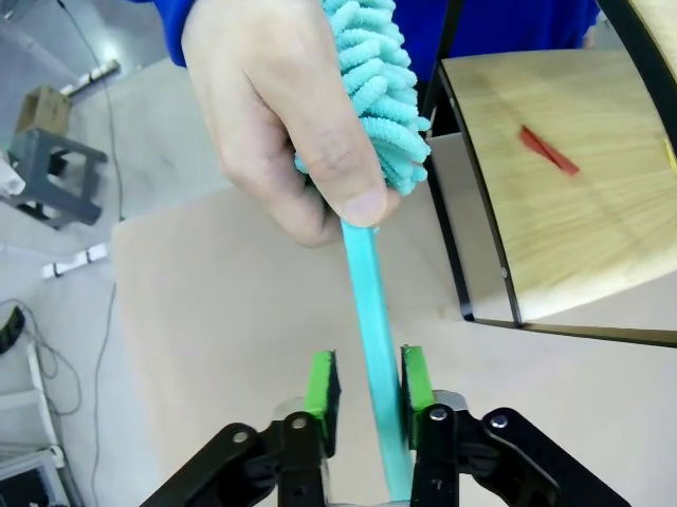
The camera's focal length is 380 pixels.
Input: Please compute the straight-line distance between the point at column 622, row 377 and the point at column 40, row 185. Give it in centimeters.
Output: About 168.9 cm, straight-line.
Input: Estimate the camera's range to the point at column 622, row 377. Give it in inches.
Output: Its depth is about 14.2 in.
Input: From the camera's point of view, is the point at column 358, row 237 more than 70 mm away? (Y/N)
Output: Y
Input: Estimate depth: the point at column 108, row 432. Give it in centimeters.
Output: Around 129.1 cm.
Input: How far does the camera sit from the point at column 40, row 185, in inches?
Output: It's about 43.2 in away.
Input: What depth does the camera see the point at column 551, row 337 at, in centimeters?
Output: Approximately 37.6 cm.
